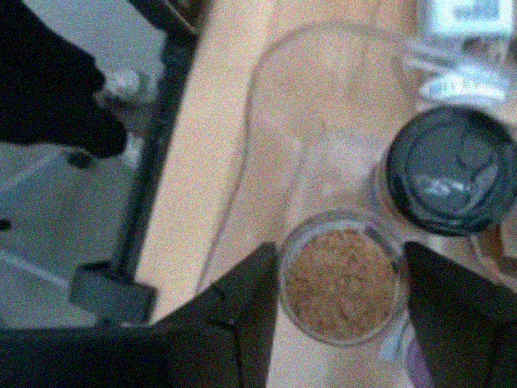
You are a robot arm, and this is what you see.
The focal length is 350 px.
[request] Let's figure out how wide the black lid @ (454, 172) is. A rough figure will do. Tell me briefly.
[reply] Close to 43 millimeters.
